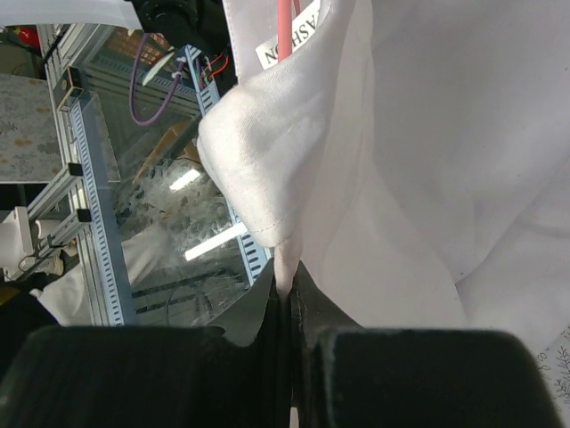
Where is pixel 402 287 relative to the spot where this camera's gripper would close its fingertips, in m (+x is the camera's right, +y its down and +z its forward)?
(0.093, 0.038, 0.132)

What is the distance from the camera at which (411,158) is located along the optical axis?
13.89 inches

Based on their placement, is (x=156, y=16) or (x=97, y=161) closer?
(x=156, y=16)

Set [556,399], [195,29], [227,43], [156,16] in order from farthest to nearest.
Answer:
[227,43] → [195,29] → [156,16] → [556,399]

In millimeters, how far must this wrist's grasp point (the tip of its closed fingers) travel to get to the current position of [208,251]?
392

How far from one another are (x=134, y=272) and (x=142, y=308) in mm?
66

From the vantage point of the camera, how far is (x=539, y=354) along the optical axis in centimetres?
29.2

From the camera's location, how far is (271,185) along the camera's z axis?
9.7 centimetres

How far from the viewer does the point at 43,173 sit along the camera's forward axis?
1799 mm

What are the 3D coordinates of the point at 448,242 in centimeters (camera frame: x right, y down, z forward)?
(15.4, 2.4, 33.3)

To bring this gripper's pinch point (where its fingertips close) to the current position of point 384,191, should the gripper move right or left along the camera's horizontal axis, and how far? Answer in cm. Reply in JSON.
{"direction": "right", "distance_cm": 9.9}

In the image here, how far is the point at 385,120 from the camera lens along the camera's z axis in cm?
36.8

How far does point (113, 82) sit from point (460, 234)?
68.2cm

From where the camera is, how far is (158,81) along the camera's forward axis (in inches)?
23.59

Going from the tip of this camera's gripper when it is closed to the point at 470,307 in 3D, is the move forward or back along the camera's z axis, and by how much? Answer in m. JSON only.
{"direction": "forward", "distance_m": 0.173}

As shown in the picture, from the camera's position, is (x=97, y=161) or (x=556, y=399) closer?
(x=556, y=399)

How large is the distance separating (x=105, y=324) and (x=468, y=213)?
2.225ft

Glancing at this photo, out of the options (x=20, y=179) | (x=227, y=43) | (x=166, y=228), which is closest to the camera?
(x=227, y=43)

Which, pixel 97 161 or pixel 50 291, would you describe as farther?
pixel 50 291

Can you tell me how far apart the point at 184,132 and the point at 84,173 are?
33.3 cm

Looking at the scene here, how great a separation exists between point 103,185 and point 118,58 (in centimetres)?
25.0

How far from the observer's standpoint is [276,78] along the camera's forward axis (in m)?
0.093

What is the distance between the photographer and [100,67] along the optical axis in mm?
715

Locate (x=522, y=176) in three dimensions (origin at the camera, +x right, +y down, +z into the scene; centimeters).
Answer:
(20.3, -3.6, 29.9)

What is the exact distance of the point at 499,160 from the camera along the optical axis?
30.9cm

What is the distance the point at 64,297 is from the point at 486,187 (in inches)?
37.36

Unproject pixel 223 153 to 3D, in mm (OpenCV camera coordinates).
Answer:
(-18, -17, 95)
